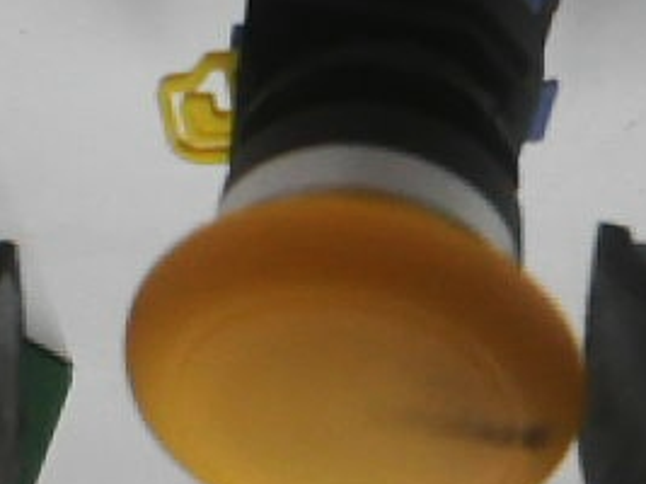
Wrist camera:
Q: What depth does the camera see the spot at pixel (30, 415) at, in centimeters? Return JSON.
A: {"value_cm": 22.7}
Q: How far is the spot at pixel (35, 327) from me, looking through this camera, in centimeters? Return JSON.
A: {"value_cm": 23.8}
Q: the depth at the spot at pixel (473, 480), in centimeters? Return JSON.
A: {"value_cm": 10.7}
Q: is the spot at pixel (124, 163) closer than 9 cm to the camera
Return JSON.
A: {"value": false}
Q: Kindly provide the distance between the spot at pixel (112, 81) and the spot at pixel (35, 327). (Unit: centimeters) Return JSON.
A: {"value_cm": 7.2}
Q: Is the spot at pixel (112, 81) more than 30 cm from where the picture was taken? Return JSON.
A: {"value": false}
